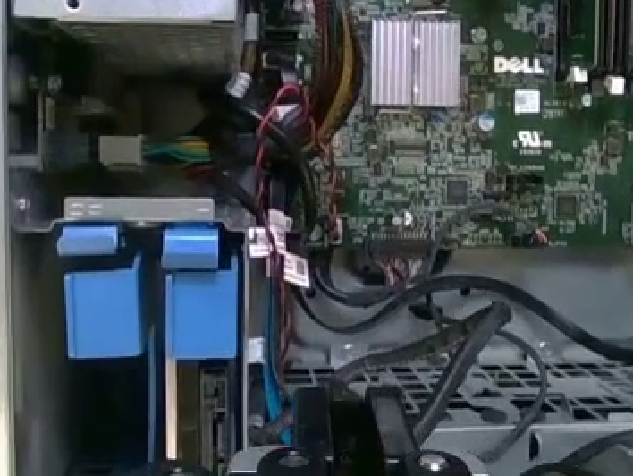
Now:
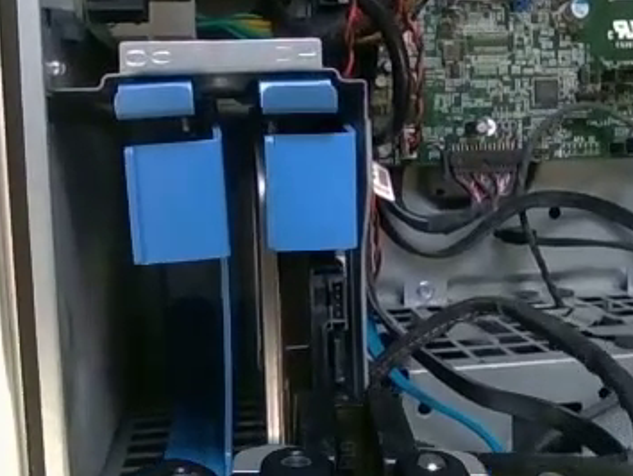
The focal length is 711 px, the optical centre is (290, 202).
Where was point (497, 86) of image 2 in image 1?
[415, 184]
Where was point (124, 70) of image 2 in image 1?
[67, 217]
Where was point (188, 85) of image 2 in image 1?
[114, 229]
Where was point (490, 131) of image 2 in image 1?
[407, 222]
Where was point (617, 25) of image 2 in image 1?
[522, 135]
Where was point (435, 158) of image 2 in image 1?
[358, 243]
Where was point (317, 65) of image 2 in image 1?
[209, 218]
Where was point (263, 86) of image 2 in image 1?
[166, 237]
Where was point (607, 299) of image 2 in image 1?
[503, 369]
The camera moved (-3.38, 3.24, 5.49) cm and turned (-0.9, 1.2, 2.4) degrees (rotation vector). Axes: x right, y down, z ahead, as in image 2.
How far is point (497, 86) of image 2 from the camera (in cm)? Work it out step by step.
Same point in image 1: (415, 184)
Lens distortion: small
Without the rotation = (415, 184) rotated by (0.9, -1.2, -2.4) degrees = (399, 168)
Parallax in x = 399 - 497 = -98 px
Pixels from centre = 399 - 290 = 109 px
Depth = (focal length * move right - pixels from centre * move ahead) / parallax = (711 * (-3.38) - 109 * 5.49) / (-98) = (-2403.18 - 598.41) / (-98) = -3001.59 / (-98) = 30.6 cm
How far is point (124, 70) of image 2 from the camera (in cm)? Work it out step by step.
Same point in image 1: (67, 217)
Lens distortion: small
Without the rotation = (67, 217) rotated by (0.9, -1.2, -2.4) degrees = (51, 216)
Parallax in y = 216 - 70 = 146 px
Pixels from centre = 216 - 202 = 14 px
Depth = (focal length * move down - pixels from centre * move ahead) / parallax = (711 * 3.24 - 14 * 5.49) / 146 = (2303.64 - 76.86) / 146 = 2226.78 / 146 = 15.3 cm
